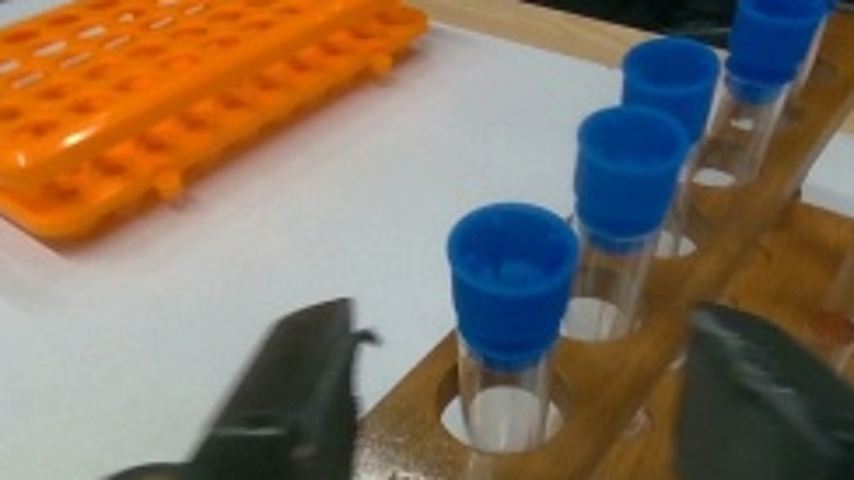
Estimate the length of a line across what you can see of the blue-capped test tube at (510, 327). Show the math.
True size ≈ 1.1 cm
Endpoints: (460, 327), (558, 327)
Apparent size = 558 − 460 = 98 px
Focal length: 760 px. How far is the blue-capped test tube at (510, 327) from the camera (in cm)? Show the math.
Distance = focal length × true size ÷ apparent size = 760 × 1.1 ÷ 98 = 8.5 cm
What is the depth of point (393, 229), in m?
0.31
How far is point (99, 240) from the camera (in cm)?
31.3
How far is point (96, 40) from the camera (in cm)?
34.3
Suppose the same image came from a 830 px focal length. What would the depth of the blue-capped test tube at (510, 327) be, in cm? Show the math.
Distance = focal length × true size ÷ apparent size = 830 × 1.1 ÷ 98 = 9.3 cm
